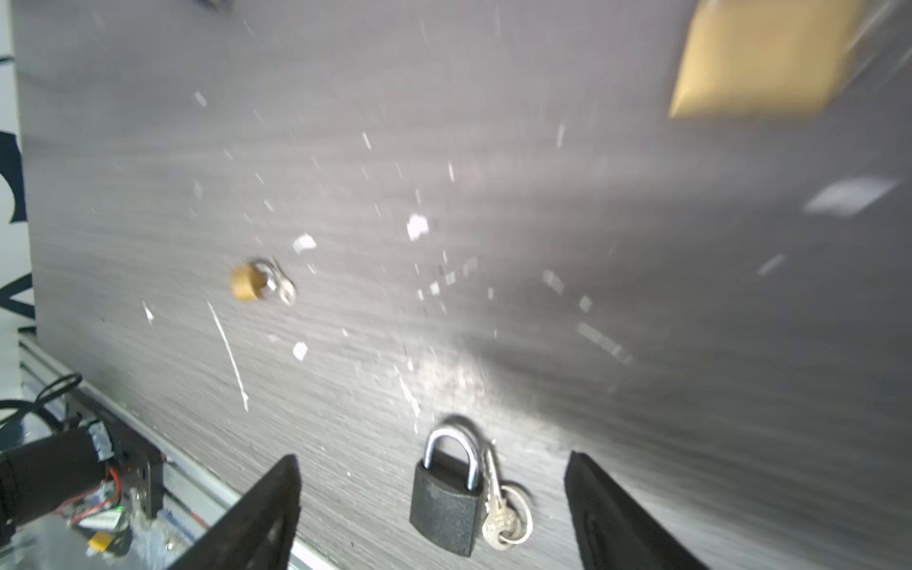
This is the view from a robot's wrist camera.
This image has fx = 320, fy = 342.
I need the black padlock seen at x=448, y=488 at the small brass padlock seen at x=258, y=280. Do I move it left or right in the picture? left
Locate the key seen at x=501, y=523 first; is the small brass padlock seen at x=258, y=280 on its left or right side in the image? left
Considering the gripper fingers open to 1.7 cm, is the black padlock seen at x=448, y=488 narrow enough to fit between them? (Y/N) N
